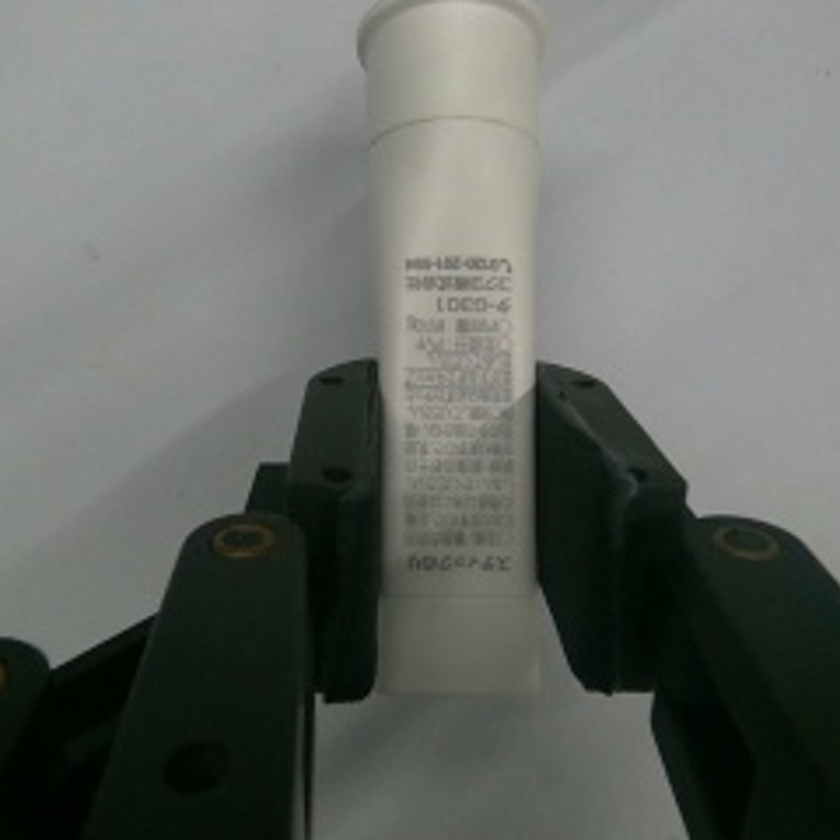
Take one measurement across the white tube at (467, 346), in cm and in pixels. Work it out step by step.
True size ≈ 1.9 cm
Edges: (383, 346), (533, 346)
Size in the image = 533 − 383 = 150 px
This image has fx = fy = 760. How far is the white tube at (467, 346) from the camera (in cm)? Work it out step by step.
Depth = focal length × true size / size in the image = 760 × 1.9 / 150 = 9.6 cm
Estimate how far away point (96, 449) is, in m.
0.121
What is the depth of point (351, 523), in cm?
7.9
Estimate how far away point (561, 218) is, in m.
0.134
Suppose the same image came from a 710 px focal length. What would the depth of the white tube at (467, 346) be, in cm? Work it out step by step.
Depth = focal length × true size / size in the image = 710 × 1.9 / 150 = 9.0 cm
